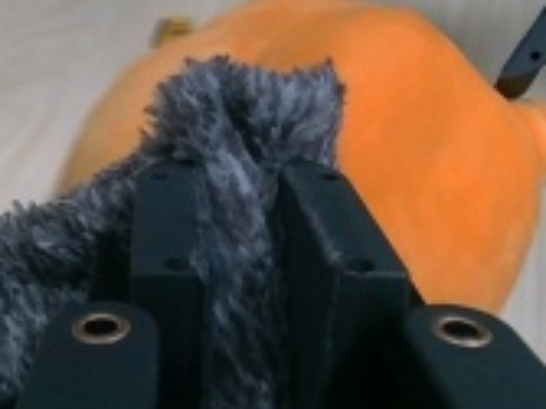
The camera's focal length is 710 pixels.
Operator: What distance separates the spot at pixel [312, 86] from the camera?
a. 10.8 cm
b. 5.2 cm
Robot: a.
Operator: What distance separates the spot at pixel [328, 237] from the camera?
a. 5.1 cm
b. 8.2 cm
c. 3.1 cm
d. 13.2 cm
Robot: b.
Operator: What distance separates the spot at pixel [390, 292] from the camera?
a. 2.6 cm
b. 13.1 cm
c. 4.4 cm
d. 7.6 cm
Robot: d.
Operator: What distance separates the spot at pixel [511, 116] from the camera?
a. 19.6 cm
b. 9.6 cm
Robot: a.
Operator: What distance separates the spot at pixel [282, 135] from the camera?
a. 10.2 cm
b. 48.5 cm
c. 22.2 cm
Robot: a.
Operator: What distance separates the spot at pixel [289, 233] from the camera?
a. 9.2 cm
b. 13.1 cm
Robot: a.
